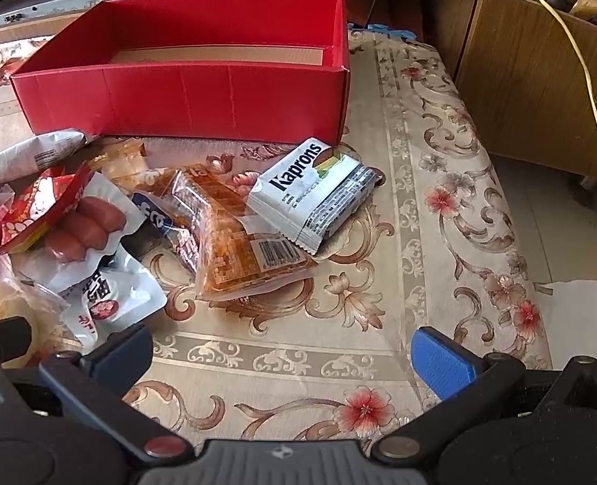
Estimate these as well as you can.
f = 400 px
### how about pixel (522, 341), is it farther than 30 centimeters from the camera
no

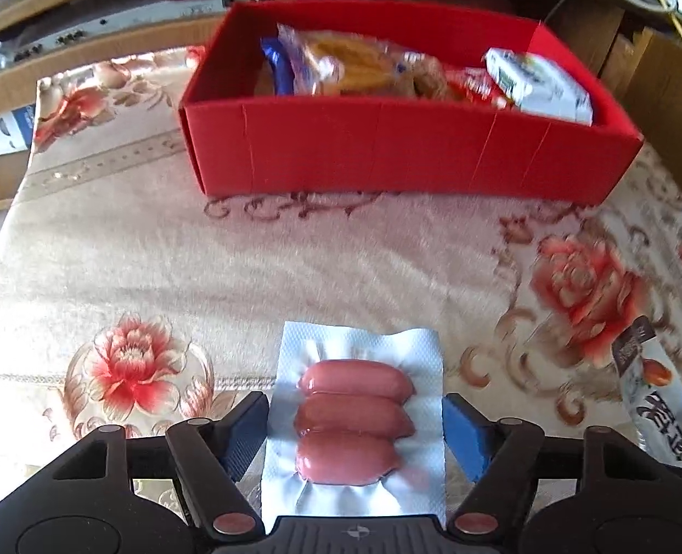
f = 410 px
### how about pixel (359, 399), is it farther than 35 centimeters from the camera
no

